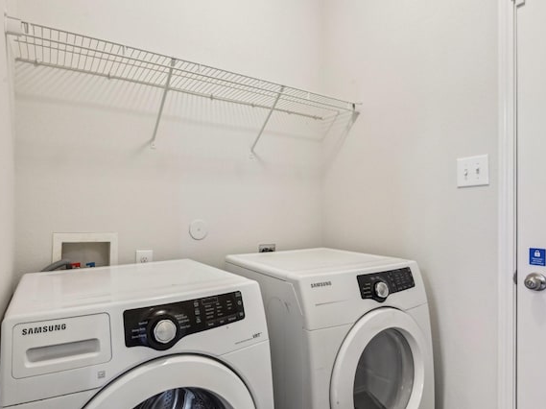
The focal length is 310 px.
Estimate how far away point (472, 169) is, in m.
1.24
